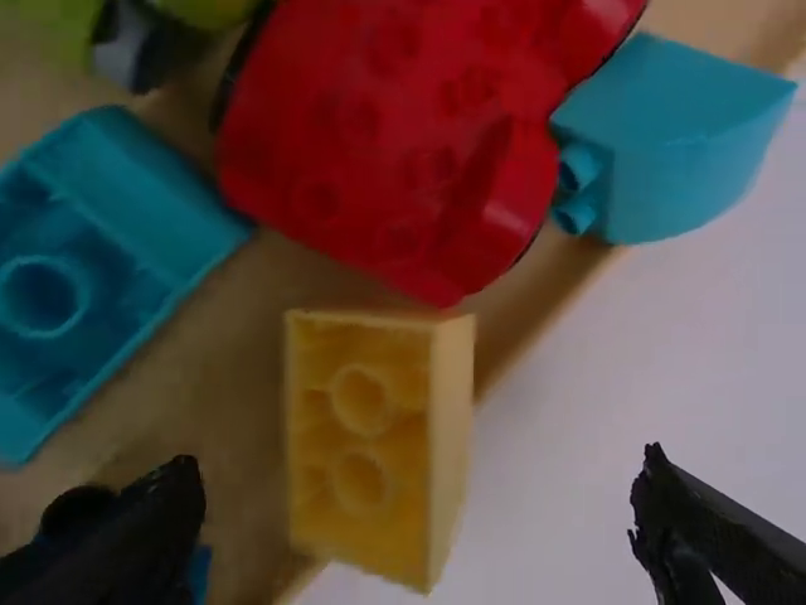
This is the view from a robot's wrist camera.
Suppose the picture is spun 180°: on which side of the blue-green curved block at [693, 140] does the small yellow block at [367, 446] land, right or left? right
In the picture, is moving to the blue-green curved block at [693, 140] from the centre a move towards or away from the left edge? away from
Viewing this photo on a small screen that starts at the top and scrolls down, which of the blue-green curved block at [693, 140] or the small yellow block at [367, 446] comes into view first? the blue-green curved block
